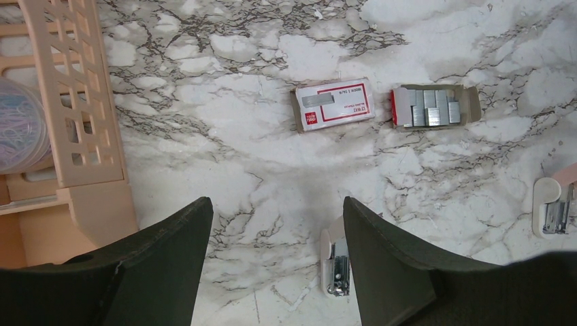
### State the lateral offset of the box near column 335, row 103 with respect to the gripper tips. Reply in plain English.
Best guess: 5 centimetres to the right.

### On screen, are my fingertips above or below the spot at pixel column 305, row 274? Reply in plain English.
The fingertips appear above the spot at pixel column 305, row 274 in the 2D image.

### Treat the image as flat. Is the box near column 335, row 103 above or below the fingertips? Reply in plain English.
The box near column 335, row 103 appears above the fingertips in the image.

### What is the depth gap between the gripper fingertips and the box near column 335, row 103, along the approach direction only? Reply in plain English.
12 centimetres from the fingertips.

